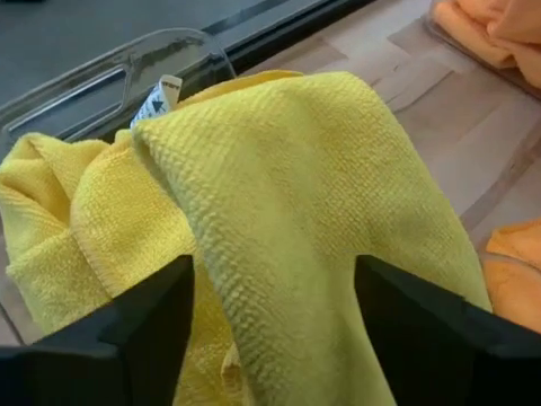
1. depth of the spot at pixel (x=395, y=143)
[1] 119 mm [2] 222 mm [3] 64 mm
1
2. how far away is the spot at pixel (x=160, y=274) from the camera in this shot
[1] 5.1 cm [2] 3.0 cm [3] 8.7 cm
3
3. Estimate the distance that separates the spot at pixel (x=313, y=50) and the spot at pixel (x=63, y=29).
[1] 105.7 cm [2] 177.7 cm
2
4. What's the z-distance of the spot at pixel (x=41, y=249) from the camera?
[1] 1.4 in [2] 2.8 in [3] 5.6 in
3
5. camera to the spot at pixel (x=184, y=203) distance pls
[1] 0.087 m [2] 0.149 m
1
